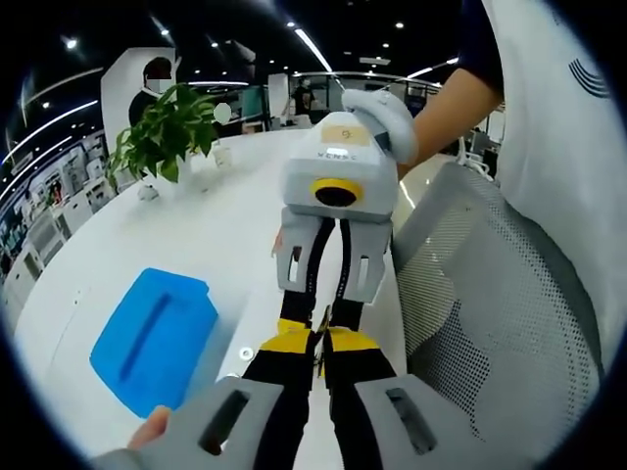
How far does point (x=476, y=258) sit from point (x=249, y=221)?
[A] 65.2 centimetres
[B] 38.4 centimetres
[B]
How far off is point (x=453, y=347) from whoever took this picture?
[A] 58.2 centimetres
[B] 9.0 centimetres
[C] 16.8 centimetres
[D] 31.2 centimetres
[C]
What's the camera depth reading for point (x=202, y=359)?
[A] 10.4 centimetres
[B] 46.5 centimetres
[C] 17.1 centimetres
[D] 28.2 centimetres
[C]
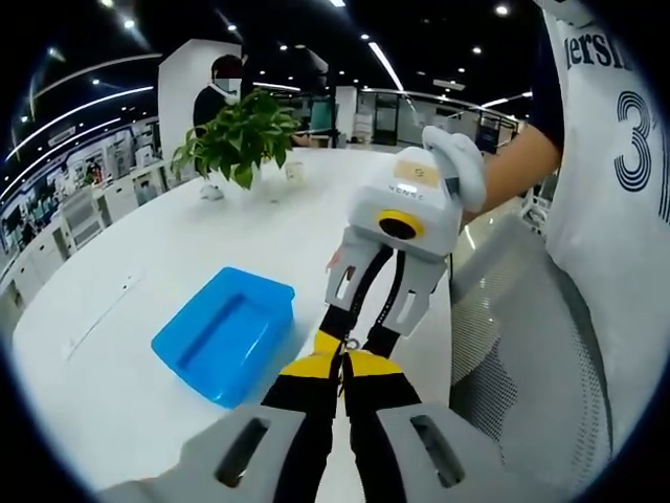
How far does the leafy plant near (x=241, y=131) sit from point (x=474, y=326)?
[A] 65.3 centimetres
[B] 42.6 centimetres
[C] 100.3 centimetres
[A]
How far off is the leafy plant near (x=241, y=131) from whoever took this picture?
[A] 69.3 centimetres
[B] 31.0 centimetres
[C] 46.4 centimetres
[C]
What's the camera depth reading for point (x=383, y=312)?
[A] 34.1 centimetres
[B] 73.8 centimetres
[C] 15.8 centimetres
[C]
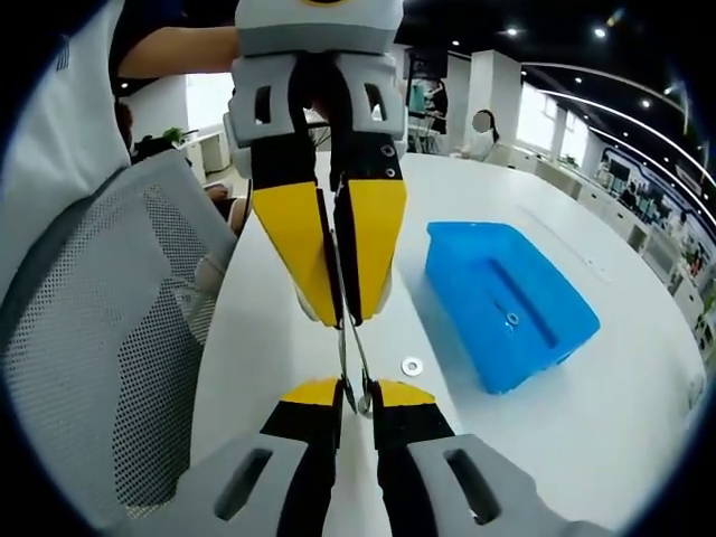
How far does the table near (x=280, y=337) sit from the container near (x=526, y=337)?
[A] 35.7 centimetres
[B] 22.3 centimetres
[B]
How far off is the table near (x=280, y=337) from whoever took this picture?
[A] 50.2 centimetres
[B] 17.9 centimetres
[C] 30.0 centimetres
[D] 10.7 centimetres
[B]
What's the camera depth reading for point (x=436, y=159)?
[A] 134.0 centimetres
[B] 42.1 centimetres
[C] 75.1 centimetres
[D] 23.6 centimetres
[C]
